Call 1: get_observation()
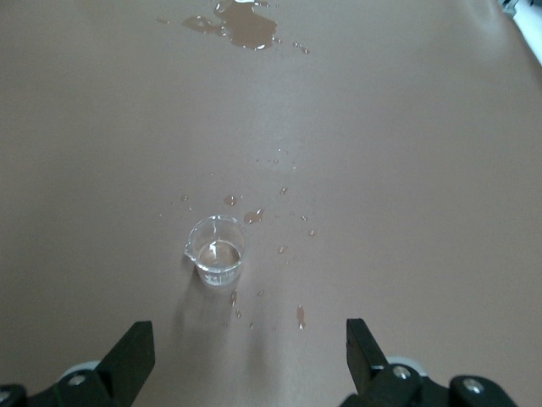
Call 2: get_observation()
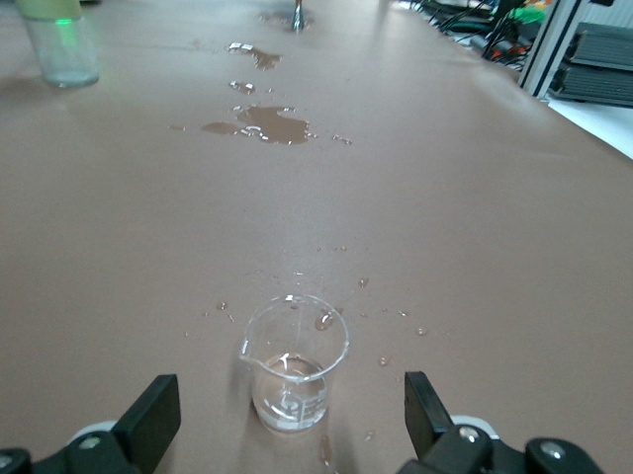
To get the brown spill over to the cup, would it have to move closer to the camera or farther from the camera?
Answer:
Closer.
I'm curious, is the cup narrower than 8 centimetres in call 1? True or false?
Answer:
True.
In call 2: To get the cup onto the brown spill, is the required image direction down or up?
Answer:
Up.
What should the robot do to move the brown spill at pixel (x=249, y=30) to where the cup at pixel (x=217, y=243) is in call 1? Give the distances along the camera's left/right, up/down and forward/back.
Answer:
Left: 2.1 centimetres; down: 30.3 centimetres; back: 16.0 centimetres.
